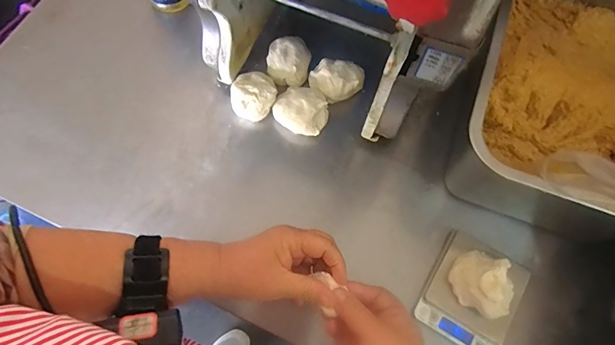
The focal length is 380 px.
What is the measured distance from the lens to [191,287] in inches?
13.31

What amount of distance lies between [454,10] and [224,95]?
0.371 meters

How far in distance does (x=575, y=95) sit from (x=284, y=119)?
36.2 cm

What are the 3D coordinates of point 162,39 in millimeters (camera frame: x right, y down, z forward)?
(-237, -220, 630)

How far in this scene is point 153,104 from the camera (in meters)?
0.571

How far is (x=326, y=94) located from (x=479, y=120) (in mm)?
224

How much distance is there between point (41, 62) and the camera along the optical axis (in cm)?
58.3

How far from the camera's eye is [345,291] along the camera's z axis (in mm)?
352

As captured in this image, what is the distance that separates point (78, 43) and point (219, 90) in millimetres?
244

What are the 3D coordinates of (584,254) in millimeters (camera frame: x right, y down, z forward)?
(357, 106, 495)

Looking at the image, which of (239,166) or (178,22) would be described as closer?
(239,166)

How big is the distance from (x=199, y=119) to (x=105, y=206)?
6.74 inches

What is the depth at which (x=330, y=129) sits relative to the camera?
56.9 cm

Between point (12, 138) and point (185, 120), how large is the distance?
24.5 centimetres

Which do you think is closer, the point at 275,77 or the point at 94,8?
the point at 275,77

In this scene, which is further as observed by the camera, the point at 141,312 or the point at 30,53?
the point at 30,53

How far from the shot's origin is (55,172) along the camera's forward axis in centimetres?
52.9

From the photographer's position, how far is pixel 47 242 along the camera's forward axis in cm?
31.8

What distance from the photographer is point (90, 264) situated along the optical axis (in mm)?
311

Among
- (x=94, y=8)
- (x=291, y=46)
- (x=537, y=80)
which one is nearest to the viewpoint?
(x=537, y=80)

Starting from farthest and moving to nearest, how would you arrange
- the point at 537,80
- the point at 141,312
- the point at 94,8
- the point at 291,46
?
1. the point at 94,8
2. the point at 291,46
3. the point at 537,80
4. the point at 141,312

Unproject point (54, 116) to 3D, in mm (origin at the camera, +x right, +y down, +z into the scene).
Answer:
(-373, -83, 564)

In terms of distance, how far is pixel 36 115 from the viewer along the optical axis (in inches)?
22.14
